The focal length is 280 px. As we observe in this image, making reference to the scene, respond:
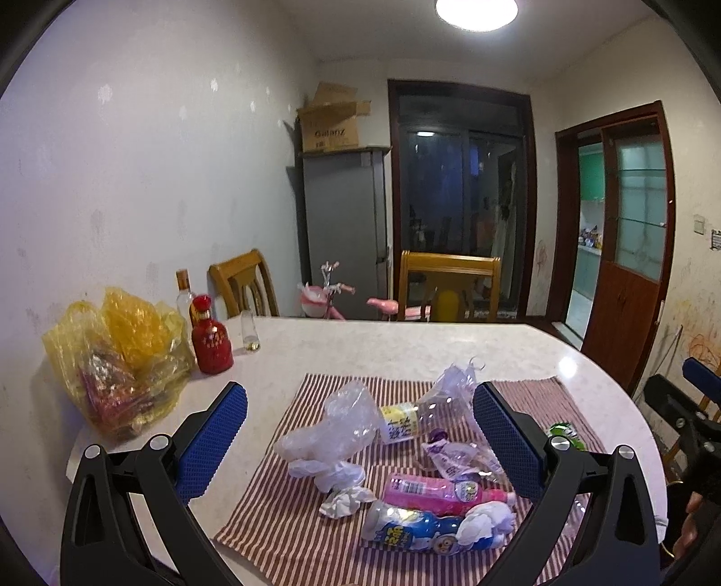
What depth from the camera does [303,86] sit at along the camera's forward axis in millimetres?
1762

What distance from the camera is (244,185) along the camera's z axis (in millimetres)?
1177

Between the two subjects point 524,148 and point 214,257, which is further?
point 524,148

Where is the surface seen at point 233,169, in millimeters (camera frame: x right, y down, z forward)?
(-573, -616, 1071)

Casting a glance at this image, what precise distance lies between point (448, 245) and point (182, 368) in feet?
8.737

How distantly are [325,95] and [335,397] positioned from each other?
221.9cm

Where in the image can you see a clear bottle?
(183,293)

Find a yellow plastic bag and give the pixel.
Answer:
(117, 360)

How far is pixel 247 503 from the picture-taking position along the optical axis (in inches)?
11.48

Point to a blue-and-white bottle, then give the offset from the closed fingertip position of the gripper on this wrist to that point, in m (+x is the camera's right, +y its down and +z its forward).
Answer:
(418, 528), offset (0.064, 0.204, 0.091)

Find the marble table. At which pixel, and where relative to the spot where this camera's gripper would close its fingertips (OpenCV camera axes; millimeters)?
(405,347), offset (124, 78, 599)

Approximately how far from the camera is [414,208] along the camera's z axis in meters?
2.590

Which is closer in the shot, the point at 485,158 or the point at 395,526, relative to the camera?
the point at 395,526

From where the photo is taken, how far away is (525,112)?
1.937m

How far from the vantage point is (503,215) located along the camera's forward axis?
8.409 feet

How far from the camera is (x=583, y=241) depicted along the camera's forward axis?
3311mm

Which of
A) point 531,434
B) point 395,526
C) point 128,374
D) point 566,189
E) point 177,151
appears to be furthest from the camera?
point 566,189

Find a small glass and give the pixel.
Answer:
(249, 331)

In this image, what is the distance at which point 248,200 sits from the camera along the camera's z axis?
124.0cm

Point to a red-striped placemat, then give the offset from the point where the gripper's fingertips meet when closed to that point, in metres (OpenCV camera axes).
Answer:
(288, 531), offset (-0.089, 0.253, 0.127)

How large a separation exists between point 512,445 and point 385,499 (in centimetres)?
27.8

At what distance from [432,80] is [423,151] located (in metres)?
0.776

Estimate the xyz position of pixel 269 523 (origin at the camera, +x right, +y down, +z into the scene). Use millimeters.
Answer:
(-117, 285, 266)
